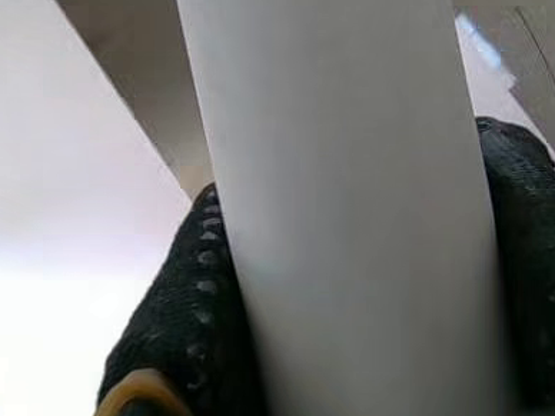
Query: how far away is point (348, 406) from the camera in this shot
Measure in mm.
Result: Its depth is about 65 mm.
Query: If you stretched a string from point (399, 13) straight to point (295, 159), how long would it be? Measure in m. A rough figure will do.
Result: My estimate is 0.02 m.
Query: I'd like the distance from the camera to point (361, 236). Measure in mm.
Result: I'd estimate 60 mm.
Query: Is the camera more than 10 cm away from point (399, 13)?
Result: No
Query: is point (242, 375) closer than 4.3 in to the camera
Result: Yes
